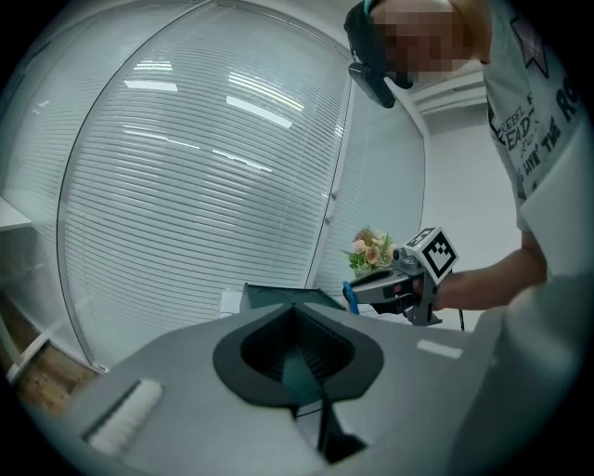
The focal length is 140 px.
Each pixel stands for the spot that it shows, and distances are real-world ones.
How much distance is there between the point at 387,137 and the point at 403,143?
265mm

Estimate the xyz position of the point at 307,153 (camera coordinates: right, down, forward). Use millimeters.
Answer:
(45, -336, 516)

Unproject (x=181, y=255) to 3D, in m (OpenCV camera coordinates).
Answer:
(-0.368, 0.058, 0.374)

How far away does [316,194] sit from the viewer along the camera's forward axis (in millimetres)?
556

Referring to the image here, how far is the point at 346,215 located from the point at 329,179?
0.182 meters

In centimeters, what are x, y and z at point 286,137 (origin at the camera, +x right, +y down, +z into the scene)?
(-3.8, -38.1, 46.8)

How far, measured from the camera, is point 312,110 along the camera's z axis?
0.494 m

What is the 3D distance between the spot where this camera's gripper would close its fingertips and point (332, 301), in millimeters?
322

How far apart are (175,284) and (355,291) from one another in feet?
1.739

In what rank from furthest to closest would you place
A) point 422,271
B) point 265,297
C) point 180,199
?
point 180,199
point 265,297
point 422,271

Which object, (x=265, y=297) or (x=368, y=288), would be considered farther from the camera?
(x=265, y=297)

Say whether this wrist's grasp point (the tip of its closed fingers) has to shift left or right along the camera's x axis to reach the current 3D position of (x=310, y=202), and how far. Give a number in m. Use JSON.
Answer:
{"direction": "right", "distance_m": 0.048}

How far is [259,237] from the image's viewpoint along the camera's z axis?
48.1 cm

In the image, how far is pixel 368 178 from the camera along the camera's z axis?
2.214ft

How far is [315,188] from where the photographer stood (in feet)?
1.809

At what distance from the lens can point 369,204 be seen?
0.700m

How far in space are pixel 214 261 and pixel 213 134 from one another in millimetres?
425

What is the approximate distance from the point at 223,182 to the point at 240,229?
6.41 inches

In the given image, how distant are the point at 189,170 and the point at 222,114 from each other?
0.744 ft

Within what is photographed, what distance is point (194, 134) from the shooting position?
0.332m

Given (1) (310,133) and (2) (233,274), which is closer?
(2) (233,274)

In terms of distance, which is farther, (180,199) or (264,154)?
(264,154)

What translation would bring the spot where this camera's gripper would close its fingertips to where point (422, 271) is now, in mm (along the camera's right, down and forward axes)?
(174, -3, 48)

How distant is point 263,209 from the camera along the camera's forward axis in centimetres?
47.4

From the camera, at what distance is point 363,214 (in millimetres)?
685

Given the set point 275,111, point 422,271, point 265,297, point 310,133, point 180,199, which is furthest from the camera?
point 310,133

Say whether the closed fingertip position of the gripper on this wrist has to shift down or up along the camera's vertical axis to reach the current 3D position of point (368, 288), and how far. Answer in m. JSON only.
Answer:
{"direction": "down", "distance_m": 0.027}
